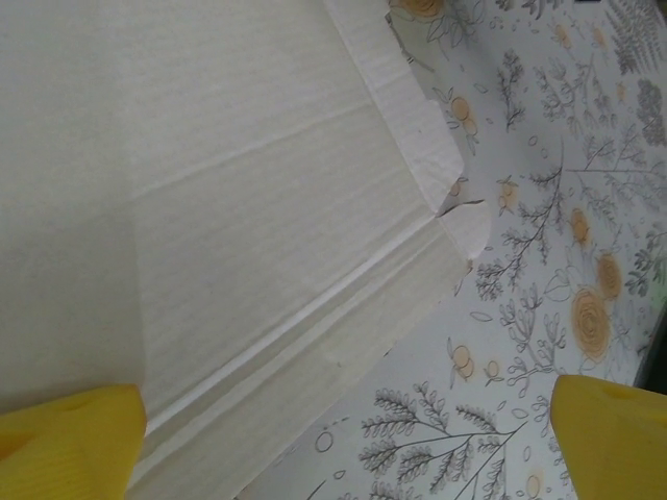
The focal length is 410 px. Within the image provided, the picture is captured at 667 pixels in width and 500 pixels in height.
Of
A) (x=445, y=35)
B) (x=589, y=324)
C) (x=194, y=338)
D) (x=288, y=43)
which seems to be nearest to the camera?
(x=194, y=338)

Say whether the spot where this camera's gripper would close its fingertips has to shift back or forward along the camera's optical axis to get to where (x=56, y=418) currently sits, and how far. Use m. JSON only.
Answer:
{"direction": "back", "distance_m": 0.019}

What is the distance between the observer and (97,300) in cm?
10.1

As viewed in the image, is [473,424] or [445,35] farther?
[445,35]

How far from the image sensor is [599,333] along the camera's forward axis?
22.7cm

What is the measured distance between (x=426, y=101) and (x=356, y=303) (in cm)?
10.1

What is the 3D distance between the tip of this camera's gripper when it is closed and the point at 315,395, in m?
0.037

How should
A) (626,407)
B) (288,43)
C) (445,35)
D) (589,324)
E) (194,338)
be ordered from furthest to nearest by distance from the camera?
(589,324) > (445,35) > (288,43) > (194,338) > (626,407)

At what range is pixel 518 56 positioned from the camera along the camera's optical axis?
0.766ft

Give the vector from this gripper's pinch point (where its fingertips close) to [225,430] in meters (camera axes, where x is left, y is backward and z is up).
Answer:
(0.033, -0.018, -0.016)

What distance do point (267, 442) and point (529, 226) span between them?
0.165 meters

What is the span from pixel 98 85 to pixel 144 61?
0.016 meters

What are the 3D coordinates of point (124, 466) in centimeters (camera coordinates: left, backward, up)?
(4.6, -8.8, -4.7)

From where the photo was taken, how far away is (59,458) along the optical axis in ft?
0.226

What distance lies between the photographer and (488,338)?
177 millimetres

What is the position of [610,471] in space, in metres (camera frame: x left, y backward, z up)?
(-0.051, -0.075, -0.041)

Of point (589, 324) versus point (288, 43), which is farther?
point (589, 324)

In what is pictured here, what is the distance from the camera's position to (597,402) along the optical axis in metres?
0.077

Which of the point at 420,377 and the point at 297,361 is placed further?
the point at 420,377

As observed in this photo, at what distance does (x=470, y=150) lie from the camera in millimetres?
193

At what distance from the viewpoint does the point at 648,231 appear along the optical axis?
28.8 cm

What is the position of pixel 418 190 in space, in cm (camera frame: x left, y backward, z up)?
(-3.4, -16.9, 2.5)

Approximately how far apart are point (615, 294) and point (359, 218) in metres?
0.191

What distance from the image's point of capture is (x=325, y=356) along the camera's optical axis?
132 mm

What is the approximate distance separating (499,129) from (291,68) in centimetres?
11.9

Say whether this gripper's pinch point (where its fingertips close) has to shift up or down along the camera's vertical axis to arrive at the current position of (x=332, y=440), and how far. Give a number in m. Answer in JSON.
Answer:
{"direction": "down", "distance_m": 0.026}

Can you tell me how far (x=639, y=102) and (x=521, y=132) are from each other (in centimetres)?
18.3
